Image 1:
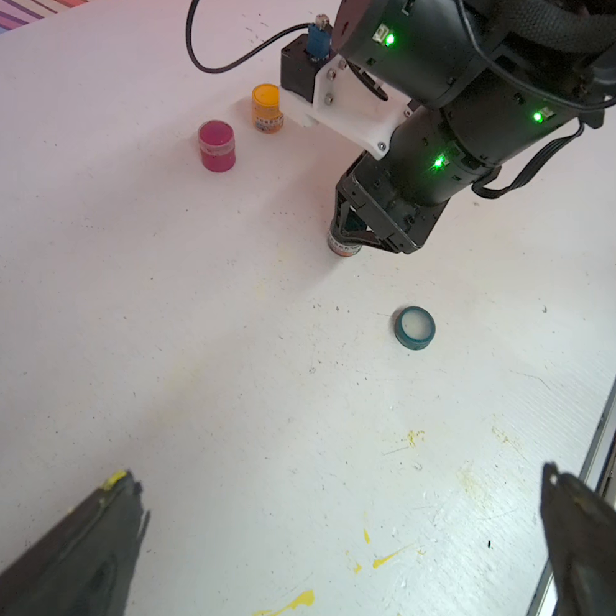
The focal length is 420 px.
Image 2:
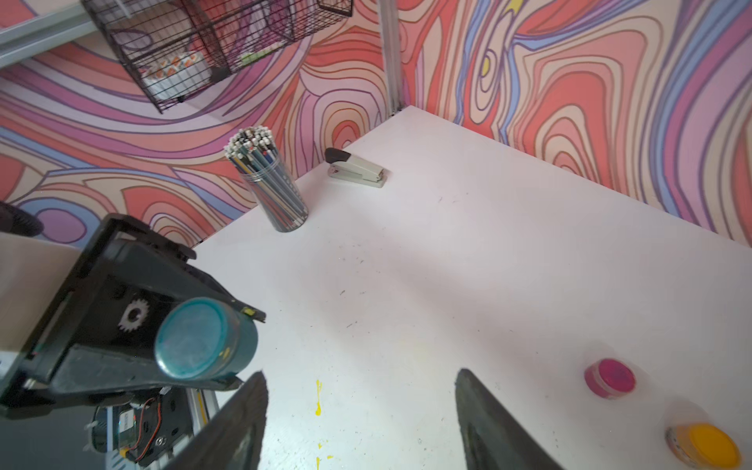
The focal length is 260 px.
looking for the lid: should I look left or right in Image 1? right
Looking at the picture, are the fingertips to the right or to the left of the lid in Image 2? right
